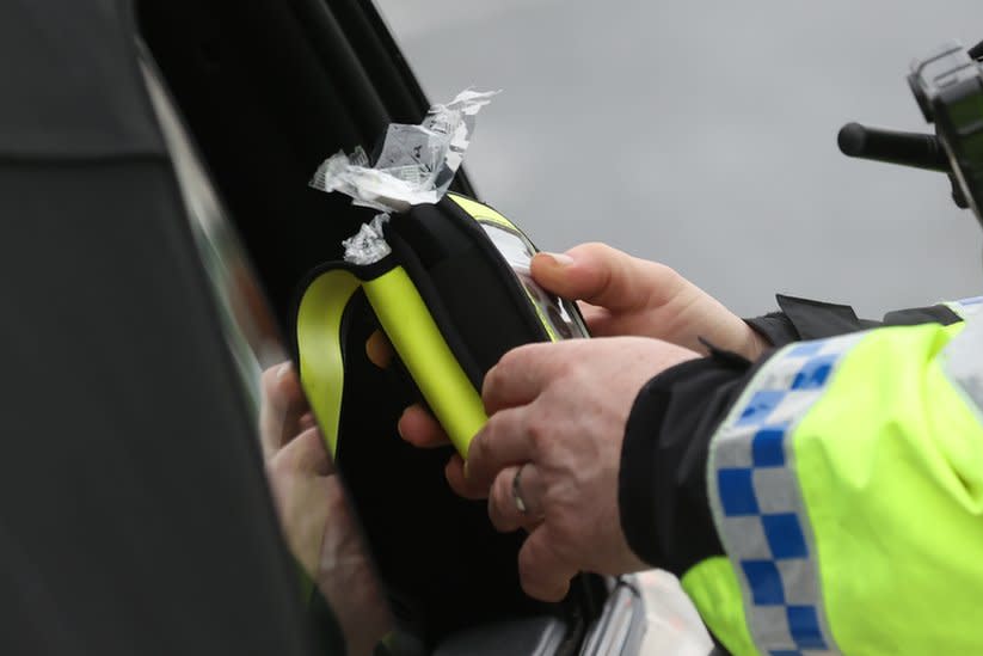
Question: Work out how far the black and yellow case at column 432, row 312 is from the torn plastic wrapper at column 404, row 169. Measure in mm.
Answer: 70

Question: Work out how far the surface at column 572, row 465 is from the surface at column 298, row 100. Measure in mm.
Answer: 245

Question: Work out how far the surface at column 910, row 437 is from the surface at column 203, row 48. Measure in mm.
Answer: 405

Question: Which is farther away in this picture, the surface at column 572, row 465 or the surface at column 298, row 100?
Answer: surface at column 298, row 100

Question: Answer this for the image: the surface at column 910, row 437 closer to the camera than the surface at column 203, row 48? Answer yes or no.
Answer: Yes

Question: How far away does the black and yellow case at column 432, row 312 sit from the point where this was shot (mm)?
Answer: 779

Question: What's the range from the camera to the torn plastic wrapper at column 404, row 169 (mm)?
Answer: 801

